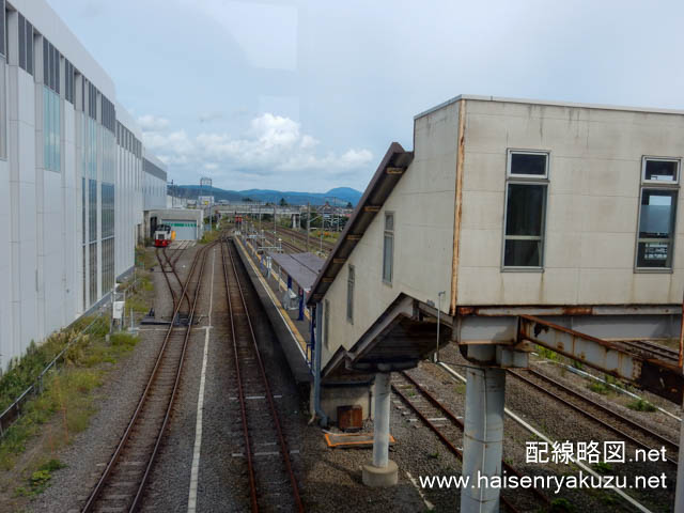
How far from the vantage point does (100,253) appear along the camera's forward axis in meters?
29.7

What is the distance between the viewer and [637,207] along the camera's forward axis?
21.4 feet

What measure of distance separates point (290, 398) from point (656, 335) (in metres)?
10.6

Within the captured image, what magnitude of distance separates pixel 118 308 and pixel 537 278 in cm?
1898

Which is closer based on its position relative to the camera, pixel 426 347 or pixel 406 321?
pixel 406 321

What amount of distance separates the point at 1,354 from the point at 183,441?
6793 mm

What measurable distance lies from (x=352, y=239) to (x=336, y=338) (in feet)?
9.42

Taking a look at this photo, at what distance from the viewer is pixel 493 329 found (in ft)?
21.0

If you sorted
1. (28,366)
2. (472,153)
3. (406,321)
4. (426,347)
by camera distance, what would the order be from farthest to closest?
(28,366) → (426,347) → (406,321) → (472,153)

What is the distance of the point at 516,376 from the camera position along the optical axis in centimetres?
1667

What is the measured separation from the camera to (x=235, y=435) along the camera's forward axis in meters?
13.1

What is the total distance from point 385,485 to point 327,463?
1.46 m

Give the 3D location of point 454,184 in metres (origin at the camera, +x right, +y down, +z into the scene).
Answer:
(1.16, -0.75, 6.03)

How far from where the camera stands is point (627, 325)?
688cm

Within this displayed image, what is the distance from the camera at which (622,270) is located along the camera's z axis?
6633 millimetres

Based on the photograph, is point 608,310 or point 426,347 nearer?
point 608,310

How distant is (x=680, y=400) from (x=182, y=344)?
1910 centimetres

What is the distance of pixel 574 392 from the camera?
595 inches

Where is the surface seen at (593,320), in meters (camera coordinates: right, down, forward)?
(2.92, 0.74, 6.78)

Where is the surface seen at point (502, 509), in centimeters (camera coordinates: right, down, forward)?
(275, 432, 997)

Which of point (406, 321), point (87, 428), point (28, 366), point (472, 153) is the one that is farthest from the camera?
point (28, 366)

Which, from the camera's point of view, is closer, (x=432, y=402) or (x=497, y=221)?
(x=497, y=221)

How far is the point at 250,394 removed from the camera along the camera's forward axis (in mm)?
15820
